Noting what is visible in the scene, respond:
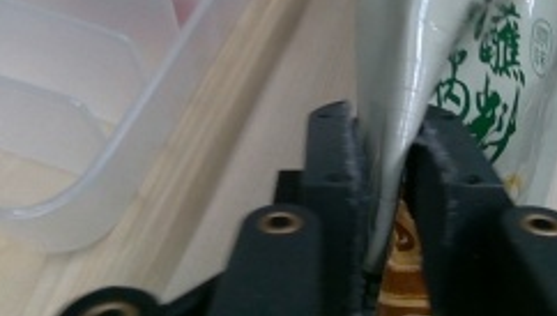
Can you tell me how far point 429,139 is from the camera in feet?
0.301

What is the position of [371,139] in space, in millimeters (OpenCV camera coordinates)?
(19, -4, 98)

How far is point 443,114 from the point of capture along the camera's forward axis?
10.5 cm

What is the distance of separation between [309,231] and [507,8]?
0.308 ft

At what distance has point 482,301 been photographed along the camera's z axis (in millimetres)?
79

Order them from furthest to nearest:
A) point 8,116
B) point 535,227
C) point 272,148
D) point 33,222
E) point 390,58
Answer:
point 272,148
point 8,116
point 33,222
point 390,58
point 535,227

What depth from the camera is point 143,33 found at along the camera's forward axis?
0.654ft

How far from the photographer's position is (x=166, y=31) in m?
0.191

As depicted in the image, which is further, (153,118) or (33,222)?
(153,118)

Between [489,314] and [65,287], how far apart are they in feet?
0.519

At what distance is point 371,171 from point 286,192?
1.8 centimetres

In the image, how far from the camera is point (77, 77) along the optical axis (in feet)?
0.669

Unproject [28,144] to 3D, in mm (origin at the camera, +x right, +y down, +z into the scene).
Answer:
(-94, -6, 202)

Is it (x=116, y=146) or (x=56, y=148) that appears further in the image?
(x=56, y=148)

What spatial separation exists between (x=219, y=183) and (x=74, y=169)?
57mm

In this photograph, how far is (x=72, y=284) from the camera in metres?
0.192

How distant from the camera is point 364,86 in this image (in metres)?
0.102
